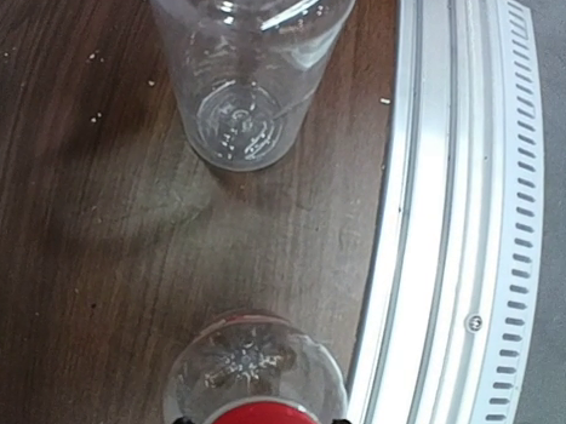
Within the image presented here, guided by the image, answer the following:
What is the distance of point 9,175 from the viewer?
22.1 cm

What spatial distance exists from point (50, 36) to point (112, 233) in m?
0.15

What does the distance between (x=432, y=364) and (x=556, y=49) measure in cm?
29.4

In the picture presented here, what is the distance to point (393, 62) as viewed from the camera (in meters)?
0.27

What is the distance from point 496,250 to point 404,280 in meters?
0.07

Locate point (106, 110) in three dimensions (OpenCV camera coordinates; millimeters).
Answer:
(-111, -65, 236)

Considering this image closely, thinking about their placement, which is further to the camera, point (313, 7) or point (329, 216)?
point (329, 216)

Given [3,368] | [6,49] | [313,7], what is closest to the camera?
[313,7]

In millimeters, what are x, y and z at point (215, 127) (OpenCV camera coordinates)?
(-30, -38, 179)

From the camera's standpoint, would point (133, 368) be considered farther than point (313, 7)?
Yes

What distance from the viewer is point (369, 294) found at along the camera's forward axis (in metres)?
0.24

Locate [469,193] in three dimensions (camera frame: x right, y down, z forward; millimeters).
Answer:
(125, -13, 255)

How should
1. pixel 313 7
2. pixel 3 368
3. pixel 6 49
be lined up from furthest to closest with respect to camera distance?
pixel 6 49 > pixel 3 368 > pixel 313 7

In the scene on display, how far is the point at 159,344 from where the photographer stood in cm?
21.6

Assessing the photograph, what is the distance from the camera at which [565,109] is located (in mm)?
282

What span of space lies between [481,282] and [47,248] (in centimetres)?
27.5

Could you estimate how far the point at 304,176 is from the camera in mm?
245

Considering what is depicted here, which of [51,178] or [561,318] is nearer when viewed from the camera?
[51,178]

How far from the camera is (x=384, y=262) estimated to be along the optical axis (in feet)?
0.79

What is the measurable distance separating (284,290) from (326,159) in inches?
3.27

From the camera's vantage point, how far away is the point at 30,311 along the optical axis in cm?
20.9

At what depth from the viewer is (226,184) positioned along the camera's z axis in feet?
0.78

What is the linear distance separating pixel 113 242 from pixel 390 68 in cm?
21.5
